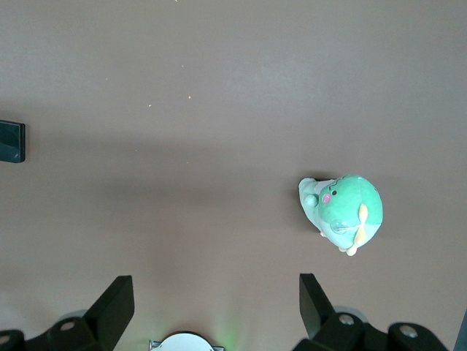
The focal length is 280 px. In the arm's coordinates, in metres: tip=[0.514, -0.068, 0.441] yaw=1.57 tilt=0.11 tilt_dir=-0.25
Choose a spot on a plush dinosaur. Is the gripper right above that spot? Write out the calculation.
Plush dinosaur: at (343, 206)
Where the gripper would land: (233, 158)
Error right in the picture ~ 0.176 m
Error up in the picture ~ -0.052 m
Picture right, in the arm's axes = (cos(yaw), sin(yaw)) = (cos(1.57), sin(1.57)) = (0.001, 1.000)
Picture up, in the arm's axes = (-sin(yaw), cos(yaw)) = (-1.000, 0.001)
Move = error right * picture right + error up * picture up = 0.176 * (0.001, 1.000) + (-0.052) * (-1.000, 0.001) = (0.052, 0.176) m
Goal = tip + move = (0.514, -0.068) + (0.052, 0.176) = (0.566, 0.108) m
Distance to move = sqrt(0.052**2 + 0.176**2) = 0.184 m
Lined up (within 0.02 m)? 0.184 >= 0.02, so no
